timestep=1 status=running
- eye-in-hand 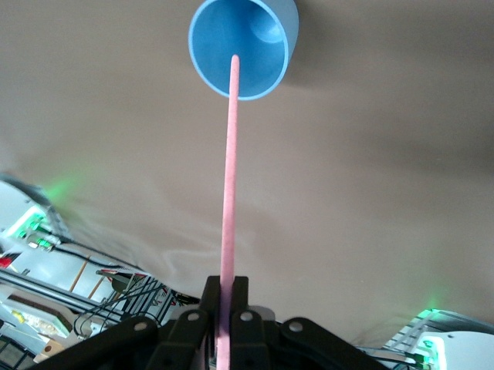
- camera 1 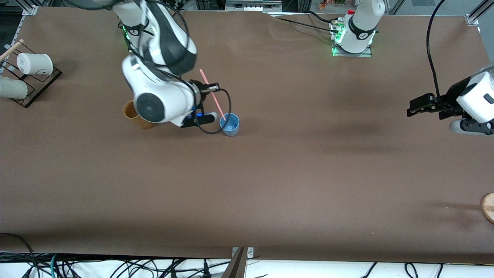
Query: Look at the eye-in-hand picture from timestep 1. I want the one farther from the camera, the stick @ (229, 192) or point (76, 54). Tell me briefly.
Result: It's point (76, 54).
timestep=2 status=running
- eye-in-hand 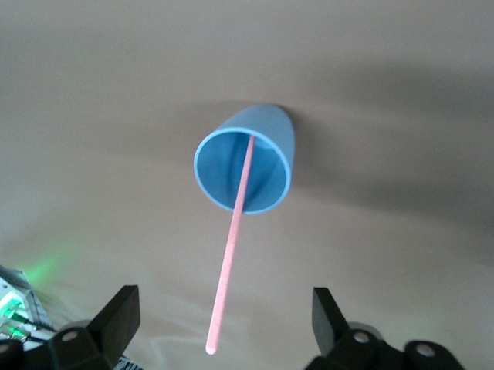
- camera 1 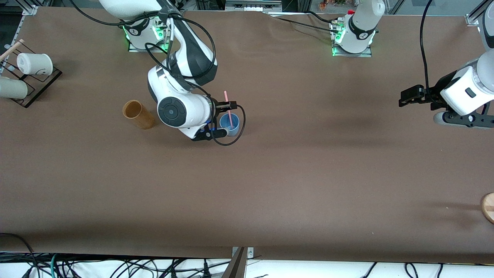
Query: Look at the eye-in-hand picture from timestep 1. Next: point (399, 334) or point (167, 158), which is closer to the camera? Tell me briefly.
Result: Going with point (167, 158).
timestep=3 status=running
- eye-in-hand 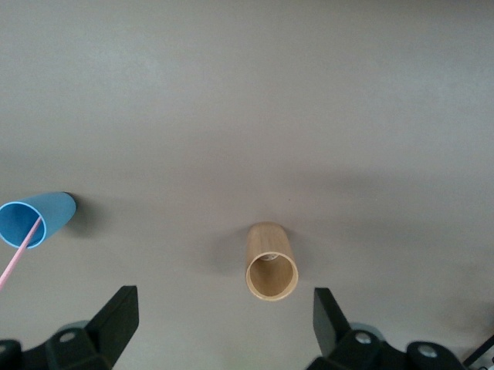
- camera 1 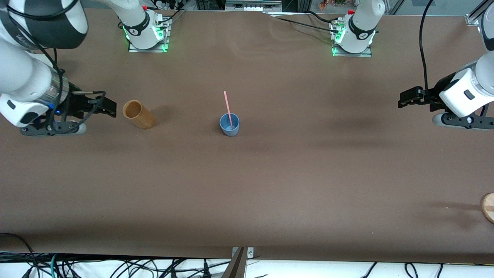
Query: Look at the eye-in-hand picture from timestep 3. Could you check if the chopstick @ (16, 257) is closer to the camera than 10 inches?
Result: No
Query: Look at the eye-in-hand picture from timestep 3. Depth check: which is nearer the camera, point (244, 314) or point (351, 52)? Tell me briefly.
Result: Point (351, 52), by the look of it.
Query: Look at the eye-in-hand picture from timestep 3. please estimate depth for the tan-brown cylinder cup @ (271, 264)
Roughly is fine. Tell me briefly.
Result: Somewhere near 22 inches.
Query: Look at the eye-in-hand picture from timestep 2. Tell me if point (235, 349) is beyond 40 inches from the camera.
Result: No
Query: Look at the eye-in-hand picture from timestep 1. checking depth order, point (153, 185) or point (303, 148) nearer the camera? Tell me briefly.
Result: Point (303, 148) is the nearer one.
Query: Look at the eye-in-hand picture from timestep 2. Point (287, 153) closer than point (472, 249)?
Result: Yes
